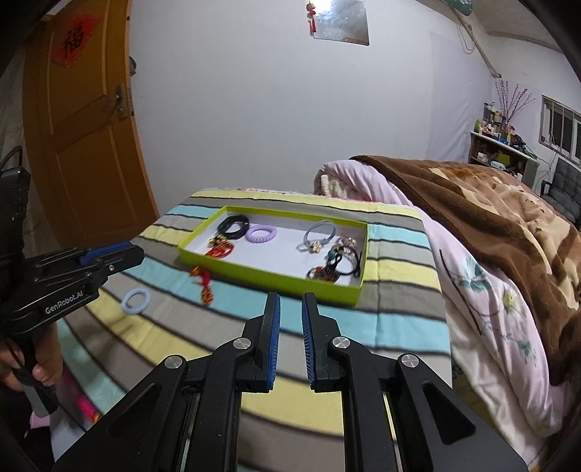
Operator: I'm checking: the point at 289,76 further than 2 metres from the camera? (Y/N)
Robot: N
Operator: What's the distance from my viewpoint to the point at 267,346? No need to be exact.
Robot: 0.08 metres
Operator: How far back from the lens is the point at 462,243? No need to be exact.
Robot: 0.43 metres
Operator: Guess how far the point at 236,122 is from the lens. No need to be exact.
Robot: 1.16 metres
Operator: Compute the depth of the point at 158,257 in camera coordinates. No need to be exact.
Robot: 0.36 metres
